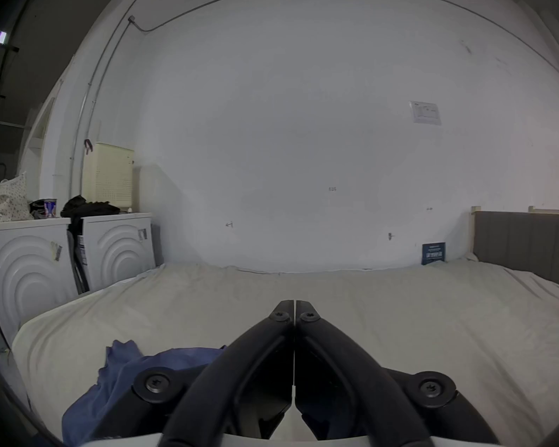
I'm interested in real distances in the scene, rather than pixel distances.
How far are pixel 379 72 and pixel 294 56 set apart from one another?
59.5 centimetres

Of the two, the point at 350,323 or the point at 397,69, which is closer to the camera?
the point at 350,323

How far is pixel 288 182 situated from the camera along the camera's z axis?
116.1 centimetres

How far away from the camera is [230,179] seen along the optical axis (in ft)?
4.06

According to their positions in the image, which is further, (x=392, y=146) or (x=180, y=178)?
(x=180, y=178)

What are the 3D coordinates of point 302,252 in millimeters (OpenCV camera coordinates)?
(132, 174, 1171)

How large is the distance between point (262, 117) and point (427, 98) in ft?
3.72

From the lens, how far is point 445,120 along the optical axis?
0.90m

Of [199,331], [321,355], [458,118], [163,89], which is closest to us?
[321,355]

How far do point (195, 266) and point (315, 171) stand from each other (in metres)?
0.93

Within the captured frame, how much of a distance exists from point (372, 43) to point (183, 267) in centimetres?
200.9

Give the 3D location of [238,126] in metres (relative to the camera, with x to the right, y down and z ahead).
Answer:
(-0.278, -0.632, 1.201)

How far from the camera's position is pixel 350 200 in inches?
43.02

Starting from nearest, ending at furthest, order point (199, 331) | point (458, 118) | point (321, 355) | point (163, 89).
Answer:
point (321, 355) → point (199, 331) → point (458, 118) → point (163, 89)

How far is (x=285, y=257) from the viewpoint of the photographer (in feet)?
3.92

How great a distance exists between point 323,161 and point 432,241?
2.784 feet

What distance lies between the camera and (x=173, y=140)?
1326 millimetres

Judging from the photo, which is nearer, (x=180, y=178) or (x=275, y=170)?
(x=275, y=170)

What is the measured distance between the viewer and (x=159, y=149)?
53.75 inches

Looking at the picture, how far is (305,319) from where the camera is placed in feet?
0.28

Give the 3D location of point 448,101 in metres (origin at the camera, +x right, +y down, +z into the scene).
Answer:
(1.165, -0.846, 0.872)

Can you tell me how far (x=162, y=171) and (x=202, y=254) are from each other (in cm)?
72.4

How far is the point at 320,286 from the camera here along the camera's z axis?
85.3 cm
